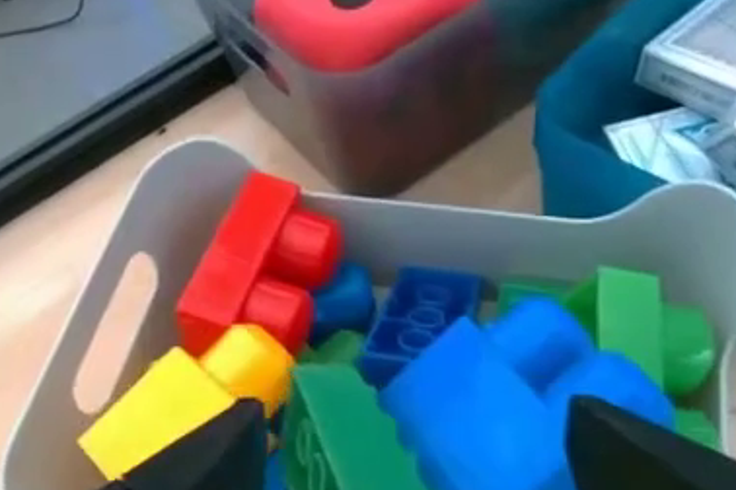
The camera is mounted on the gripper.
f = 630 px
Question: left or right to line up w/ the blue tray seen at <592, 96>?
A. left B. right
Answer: B

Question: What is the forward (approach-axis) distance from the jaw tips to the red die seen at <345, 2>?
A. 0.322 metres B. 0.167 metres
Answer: B

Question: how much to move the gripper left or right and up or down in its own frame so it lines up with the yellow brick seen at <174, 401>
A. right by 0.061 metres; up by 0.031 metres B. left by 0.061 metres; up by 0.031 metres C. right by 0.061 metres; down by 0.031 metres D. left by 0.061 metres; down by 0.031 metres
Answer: D

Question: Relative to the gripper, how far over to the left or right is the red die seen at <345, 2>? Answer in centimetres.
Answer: left by 1.4 centimetres

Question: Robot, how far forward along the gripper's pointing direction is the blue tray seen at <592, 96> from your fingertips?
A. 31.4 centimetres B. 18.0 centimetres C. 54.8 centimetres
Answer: B

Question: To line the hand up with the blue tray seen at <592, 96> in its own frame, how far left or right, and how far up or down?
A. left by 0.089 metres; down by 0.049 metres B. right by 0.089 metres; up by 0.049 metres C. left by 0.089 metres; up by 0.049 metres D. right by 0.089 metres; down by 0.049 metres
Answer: B

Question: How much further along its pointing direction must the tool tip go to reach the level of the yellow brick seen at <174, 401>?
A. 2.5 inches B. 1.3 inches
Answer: A

